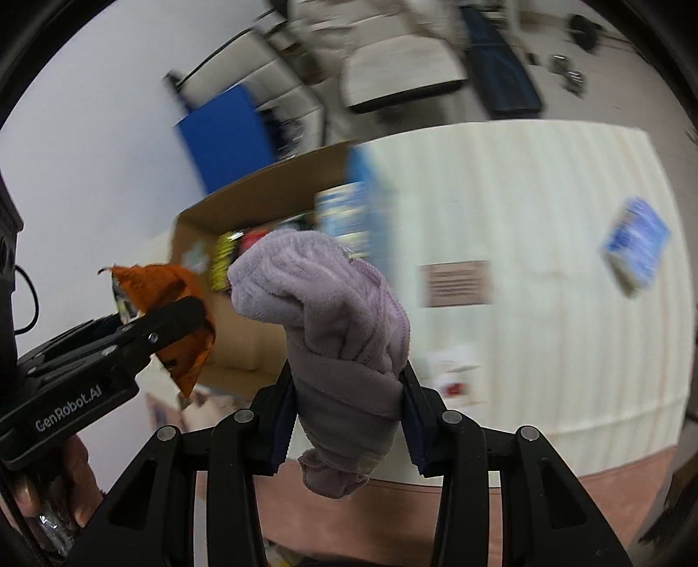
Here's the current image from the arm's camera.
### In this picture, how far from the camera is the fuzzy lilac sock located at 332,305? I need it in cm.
8.2

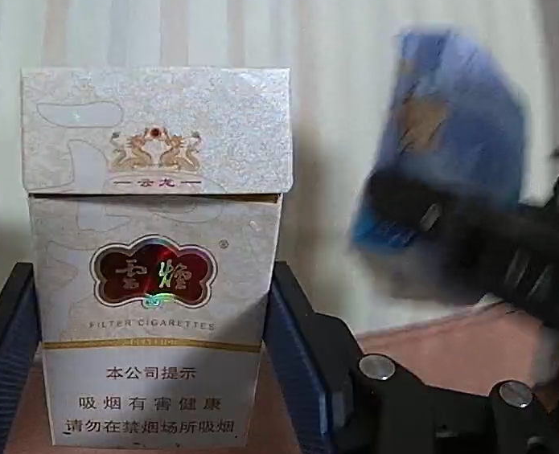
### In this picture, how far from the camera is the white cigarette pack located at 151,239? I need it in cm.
11.0

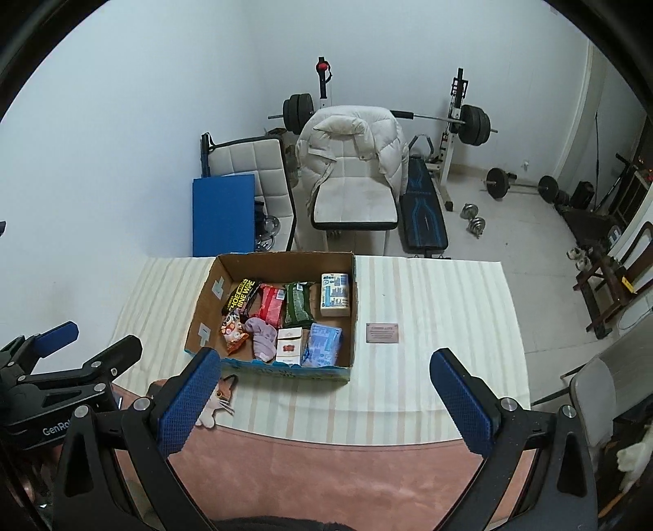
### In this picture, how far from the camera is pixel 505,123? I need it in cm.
150.6

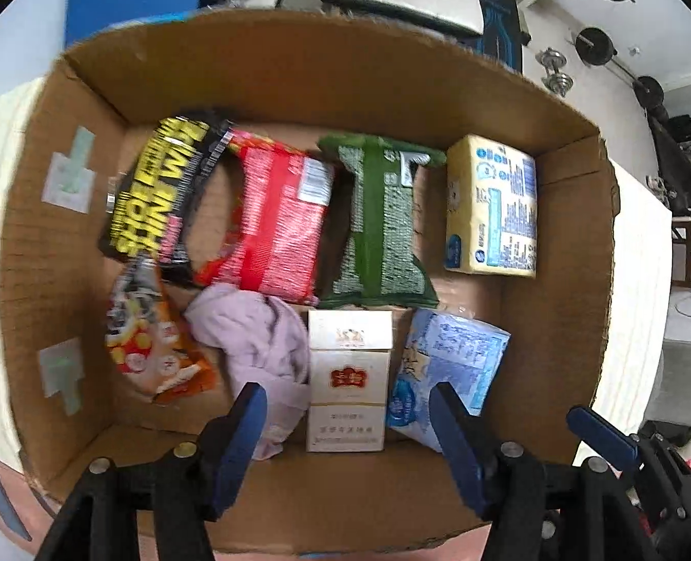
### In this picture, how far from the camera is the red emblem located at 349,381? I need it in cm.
20.5

